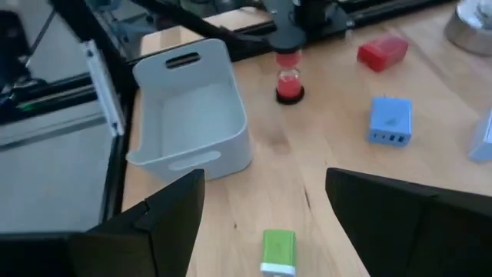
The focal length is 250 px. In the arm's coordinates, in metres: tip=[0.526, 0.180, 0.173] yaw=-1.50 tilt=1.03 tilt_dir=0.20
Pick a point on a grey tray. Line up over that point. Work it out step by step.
Grey tray: at (193, 108)
Where the gripper would land: (291, 257)
Offset right in the picture: about -0.132 m
Offset up in the picture: about 0.230 m
Picture right, in the arm's axes = (cos(yaw), sin(yaw)) = (cos(-1.50), sin(-1.50)) = (0.071, -0.997)
Picture up, in the arm's axes = (-sin(yaw), cos(yaw)) = (0.997, 0.071)
Move = offset right * picture right + offset up * picture up = -0.132 * (0.071, -0.997) + 0.230 * (0.997, 0.071) = (0.220, 0.148) m
Target = tip + move = (0.526, 0.180) + (0.220, 0.148) = (0.746, 0.328) m
Distance to move = sqrt(0.220^2 + 0.148^2) = 0.265 m
Lined up already (within 0.02 m)? 0.265 >= 0.02, so no
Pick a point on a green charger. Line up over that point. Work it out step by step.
Green charger: at (277, 250)
Where the gripper would land: (291, 257)
Offset right in the picture: about -0.012 m
Offset up in the picture: about 0.007 m
Picture right, in the arm's axes = (cos(yaw), sin(yaw)) = (cos(-1.50), sin(-1.50)) = (0.071, -0.997)
Picture up, in the arm's axes = (-sin(yaw), cos(yaw)) = (0.997, 0.071)
Move = offset right * picture right + offset up * picture up = -0.012 * (0.071, -0.997) + 0.007 * (0.997, 0.071) = (0.006, 0.012) m
Target = tip + move = (0.526, 0.180) + (0.006, 0.012) = (0.532, 0.192) m
Distance to move = sqrt(0.006^2 + 0.012^2) = 0.013 m
Lined up already (within 0.02 m)? 0.013 < 0.02, so yes
